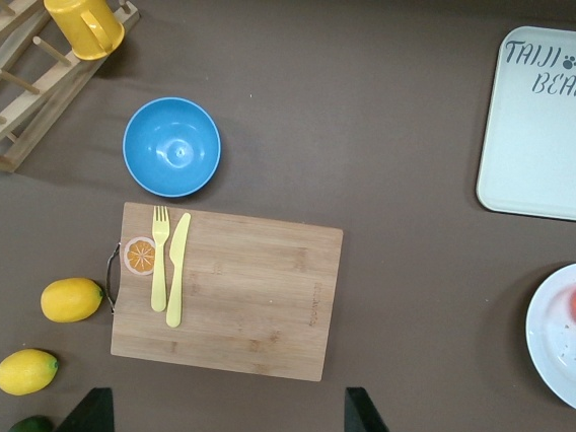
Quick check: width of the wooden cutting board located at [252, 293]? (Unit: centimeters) 32.3cm or so.
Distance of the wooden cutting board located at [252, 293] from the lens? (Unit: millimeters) Roughly 590mm.
